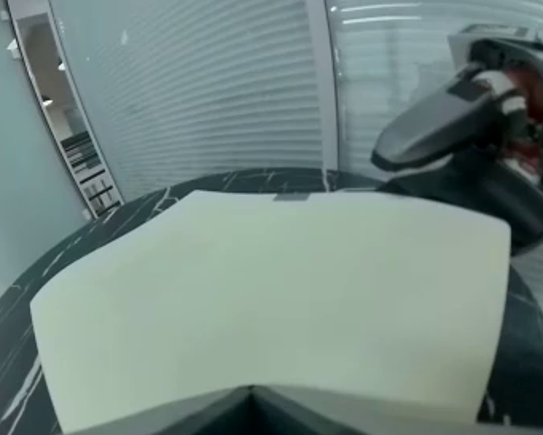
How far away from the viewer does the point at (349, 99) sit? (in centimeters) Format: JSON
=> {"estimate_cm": 46.5}
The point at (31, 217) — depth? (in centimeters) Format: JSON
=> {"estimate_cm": 126.5}
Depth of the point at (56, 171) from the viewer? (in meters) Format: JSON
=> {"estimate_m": 1.438}
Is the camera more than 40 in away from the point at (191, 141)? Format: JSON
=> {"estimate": false}
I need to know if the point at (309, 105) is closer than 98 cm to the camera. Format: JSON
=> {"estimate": true}
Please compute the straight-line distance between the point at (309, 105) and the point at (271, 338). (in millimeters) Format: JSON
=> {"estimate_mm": 497}
